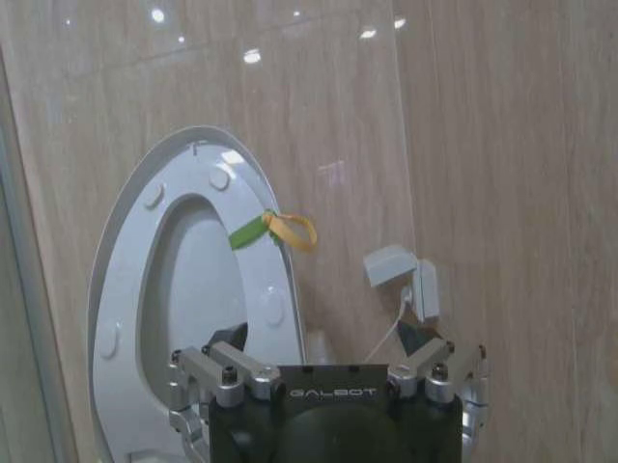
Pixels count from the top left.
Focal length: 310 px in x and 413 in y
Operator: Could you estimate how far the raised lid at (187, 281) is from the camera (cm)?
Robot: 59.5 cm.
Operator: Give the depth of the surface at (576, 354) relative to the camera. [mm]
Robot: I'd estimate 303 mm.
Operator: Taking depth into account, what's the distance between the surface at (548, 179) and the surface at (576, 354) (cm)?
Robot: It's about 13.3 cm.
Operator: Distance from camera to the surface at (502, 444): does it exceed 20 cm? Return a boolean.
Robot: true
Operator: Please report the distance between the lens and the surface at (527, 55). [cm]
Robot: Looks like 33.3 cm.
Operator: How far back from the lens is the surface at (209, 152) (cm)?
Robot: Close to 60.7 cm.
